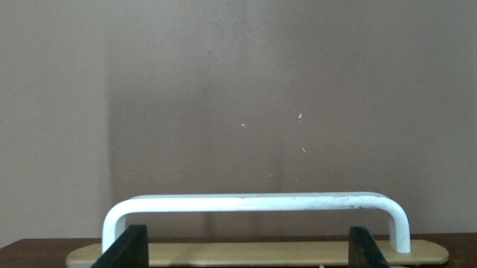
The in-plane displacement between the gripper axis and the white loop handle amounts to 0.050 meters to the left and 0.000 meters up.
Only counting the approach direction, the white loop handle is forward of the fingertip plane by 0.057 meters.
